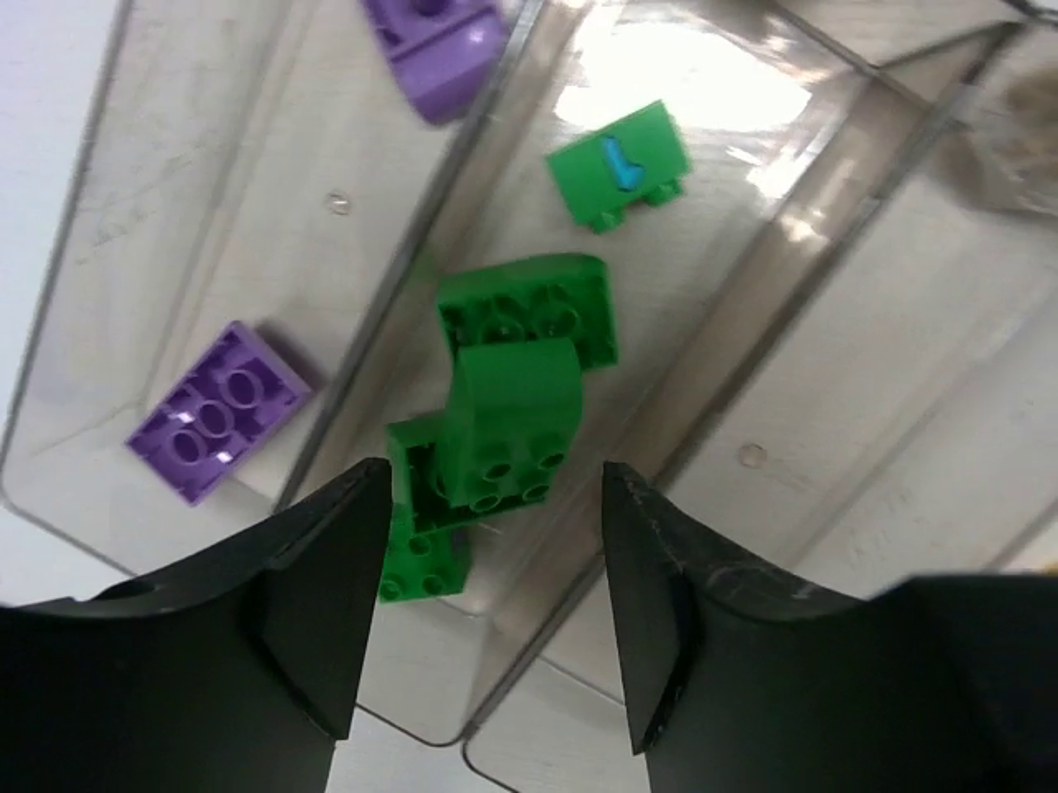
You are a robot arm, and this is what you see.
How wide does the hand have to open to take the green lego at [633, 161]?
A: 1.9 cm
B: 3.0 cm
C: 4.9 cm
A: 1.9 cm
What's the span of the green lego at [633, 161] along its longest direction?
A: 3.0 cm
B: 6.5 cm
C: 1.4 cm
A: 3.0 cm
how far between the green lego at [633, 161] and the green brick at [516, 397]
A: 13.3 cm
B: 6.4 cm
B: 6.4 cm
